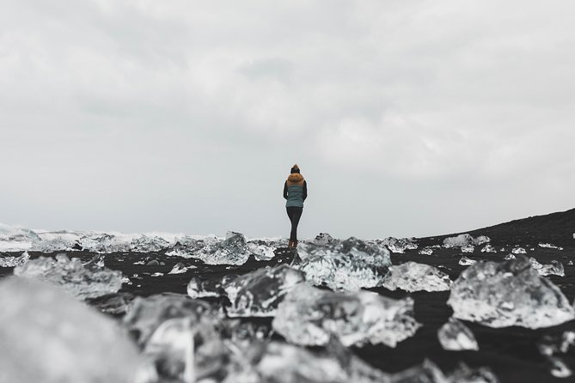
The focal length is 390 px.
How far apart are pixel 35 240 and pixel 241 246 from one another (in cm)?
956

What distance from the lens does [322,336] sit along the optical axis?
1368mm

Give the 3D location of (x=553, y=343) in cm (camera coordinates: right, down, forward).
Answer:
(91, 52, 134)

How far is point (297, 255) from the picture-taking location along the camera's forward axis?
2930 mm

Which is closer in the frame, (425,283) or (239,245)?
(425,283)

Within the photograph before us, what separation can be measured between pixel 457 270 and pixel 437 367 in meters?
2.70

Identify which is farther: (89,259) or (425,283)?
(89,259)

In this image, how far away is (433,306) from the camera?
2.03 metres

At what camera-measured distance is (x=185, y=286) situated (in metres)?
2.77

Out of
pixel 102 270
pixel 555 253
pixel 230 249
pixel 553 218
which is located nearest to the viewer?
pixel 102 270

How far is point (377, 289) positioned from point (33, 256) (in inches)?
237

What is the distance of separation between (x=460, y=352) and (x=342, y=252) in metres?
1.48

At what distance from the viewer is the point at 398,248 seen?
7453 mm

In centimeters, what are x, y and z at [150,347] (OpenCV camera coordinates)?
(-36, 41, 103)

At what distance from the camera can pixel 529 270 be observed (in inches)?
68.0

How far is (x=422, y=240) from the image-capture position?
38.5ft

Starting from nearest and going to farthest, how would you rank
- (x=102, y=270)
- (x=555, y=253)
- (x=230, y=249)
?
1. (x=102, y=270)
2. (x=230, y=249)
3. (x=555, y=253)

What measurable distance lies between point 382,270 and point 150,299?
1.77 m

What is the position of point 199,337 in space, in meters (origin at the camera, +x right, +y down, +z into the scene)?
(-0.24, 0.40, 1.08)

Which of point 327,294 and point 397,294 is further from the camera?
point 397,294

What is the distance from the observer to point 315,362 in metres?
0.89

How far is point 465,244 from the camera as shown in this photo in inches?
363

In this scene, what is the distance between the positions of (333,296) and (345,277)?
1241 millimetres
